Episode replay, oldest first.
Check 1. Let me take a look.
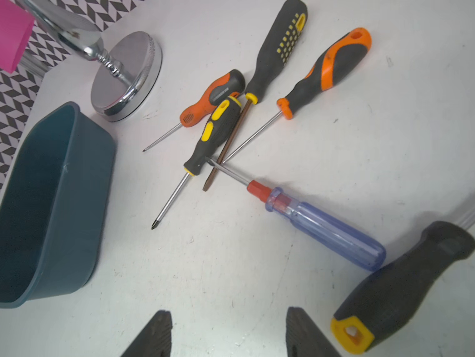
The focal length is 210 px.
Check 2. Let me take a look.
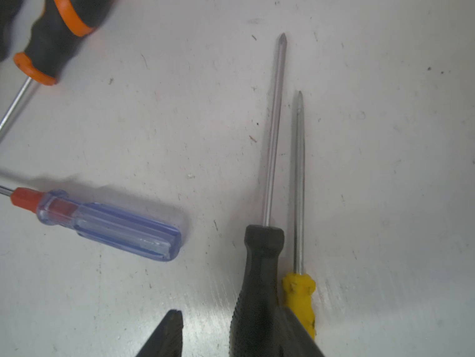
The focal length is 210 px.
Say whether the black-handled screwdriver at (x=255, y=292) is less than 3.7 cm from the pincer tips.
yes

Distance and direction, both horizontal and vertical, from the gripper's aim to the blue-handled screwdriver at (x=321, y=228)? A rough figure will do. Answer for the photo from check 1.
7 cm right, 1 cm up

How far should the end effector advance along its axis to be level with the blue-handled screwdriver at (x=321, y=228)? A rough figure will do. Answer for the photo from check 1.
5 cm

